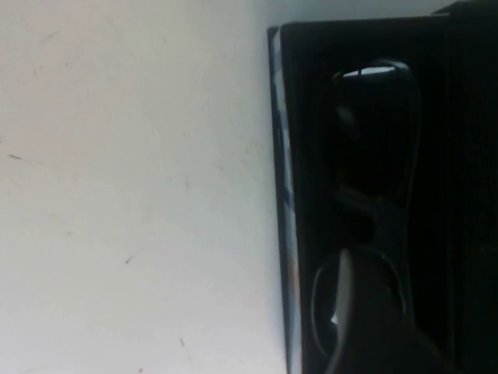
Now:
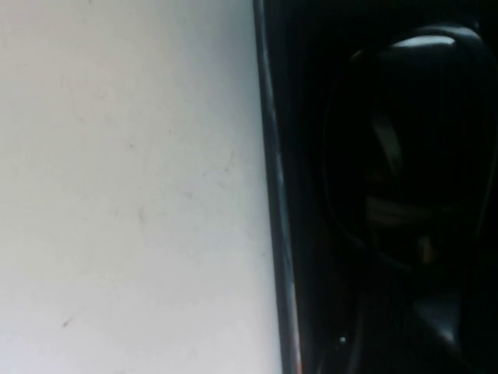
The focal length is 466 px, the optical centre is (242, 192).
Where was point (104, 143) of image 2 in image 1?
[165, 131]
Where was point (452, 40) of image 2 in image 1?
[394, 68]
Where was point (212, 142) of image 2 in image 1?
[238, 132]
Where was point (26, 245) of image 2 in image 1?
[104, 201]
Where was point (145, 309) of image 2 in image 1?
[185, 252]
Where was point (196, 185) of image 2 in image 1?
[225, 162]
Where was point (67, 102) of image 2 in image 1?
[142, 102]
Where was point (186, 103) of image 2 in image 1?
[221, 105]
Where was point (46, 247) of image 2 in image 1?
[118, 204]
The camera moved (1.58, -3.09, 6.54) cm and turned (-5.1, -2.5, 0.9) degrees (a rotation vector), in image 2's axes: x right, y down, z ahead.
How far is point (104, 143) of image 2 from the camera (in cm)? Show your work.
In image 1: (165, 131)
Lens distortion: small
Corrected for the turn = (165, 131) rotated by (5.1, 2.5, -0.9) degrees = (183, 90)
Parallax in x = 183 - 104 = 79 px
Pixels from centre = 183 - 242 = -59 px
Depth = (focal length × move right - pixels from centre × move ahead) / parallax = (466 × 1.58 - (-59) × 6.54) / 79 = (736.28 - (-385.86)) / 79 = 1122.14 / 79 = 14.2 cm
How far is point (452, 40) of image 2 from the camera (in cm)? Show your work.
In image 1: (394, 68)
Lens distortion: small
Corrected for the turn = (394, 68) rotated by (5.1, 2.5, -0.9) degrees = (419, 17)
Parallax in x = 419 - 452 = -33 px
Pixels from centre = 419 - 242 = 177 px
Depth = (focal length × move right - pixels from centre × move ahead) / parallax = (466 × 1.58 - 177 × 6.54) / (-33) = (736.28 - 1157.58) / (-33) = -421.3 / (-33) = 12.8 cm
